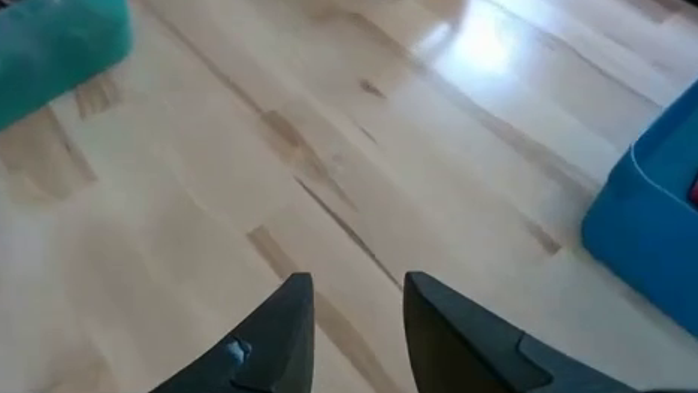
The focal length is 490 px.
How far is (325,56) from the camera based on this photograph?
34.0cm

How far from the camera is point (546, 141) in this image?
31.2 centimetres

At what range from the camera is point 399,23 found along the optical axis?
36.8cm

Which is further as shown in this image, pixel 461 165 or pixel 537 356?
pixel 461 165

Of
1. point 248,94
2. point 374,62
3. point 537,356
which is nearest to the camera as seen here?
point 537,356

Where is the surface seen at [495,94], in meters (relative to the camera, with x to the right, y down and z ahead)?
(0.097, -0.067, 0.332)

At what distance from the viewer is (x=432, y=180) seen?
28.7cm

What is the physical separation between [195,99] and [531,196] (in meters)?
0.214

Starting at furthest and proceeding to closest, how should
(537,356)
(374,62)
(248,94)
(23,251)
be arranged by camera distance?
(374,62)
(248,94)
(23,251)
(537,356)

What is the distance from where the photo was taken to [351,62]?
1.113 ft

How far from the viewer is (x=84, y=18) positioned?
276mm

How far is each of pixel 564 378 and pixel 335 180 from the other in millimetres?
225

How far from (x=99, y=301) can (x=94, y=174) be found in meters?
0.079

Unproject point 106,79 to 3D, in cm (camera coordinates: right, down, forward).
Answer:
(-15.8, -7.6, 31.1)

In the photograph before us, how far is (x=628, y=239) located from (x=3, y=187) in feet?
1.074

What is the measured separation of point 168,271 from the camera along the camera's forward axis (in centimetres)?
24.0

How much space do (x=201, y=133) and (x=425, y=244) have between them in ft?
0.486

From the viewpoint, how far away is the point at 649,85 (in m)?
0.349

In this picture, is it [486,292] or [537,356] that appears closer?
[537,356]

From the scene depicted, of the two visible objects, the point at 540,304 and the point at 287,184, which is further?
the point at 287,184

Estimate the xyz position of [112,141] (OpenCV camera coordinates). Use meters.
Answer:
(-0.140, -0.033, 0.284)

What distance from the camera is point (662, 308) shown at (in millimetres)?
249

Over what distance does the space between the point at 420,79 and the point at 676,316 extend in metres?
0.200
